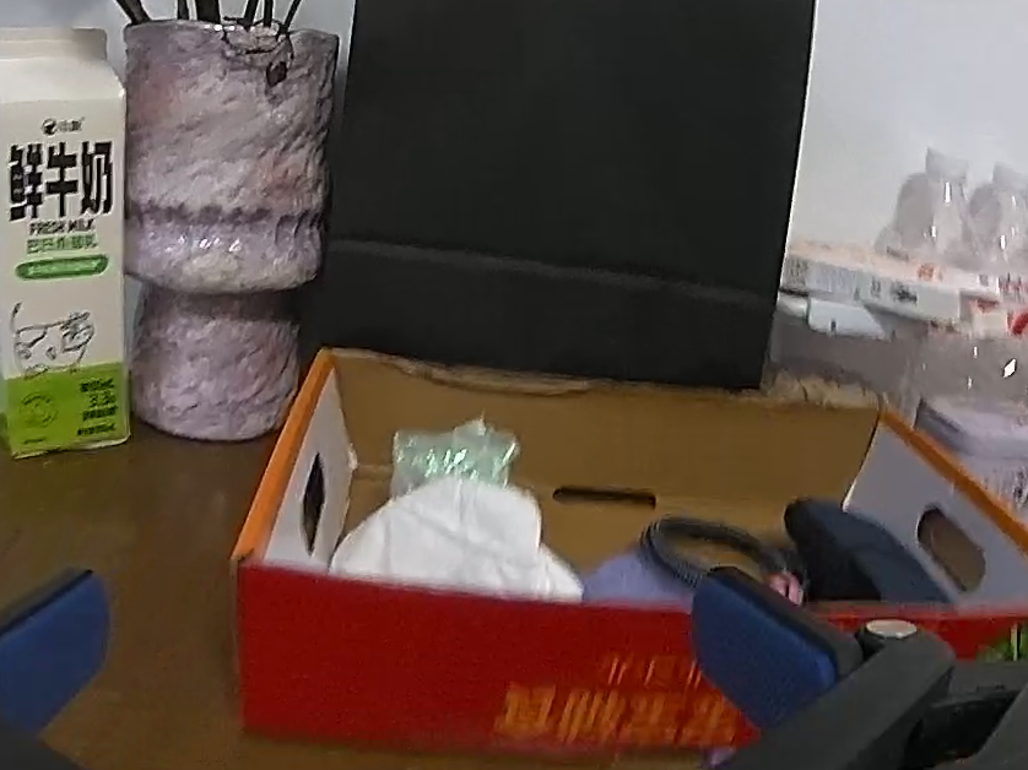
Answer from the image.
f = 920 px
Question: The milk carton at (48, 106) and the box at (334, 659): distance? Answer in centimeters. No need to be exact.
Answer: 32 centimetres.

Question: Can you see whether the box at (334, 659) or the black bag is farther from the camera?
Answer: The black bag.

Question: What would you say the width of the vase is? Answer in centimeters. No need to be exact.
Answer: 11 centimetres.

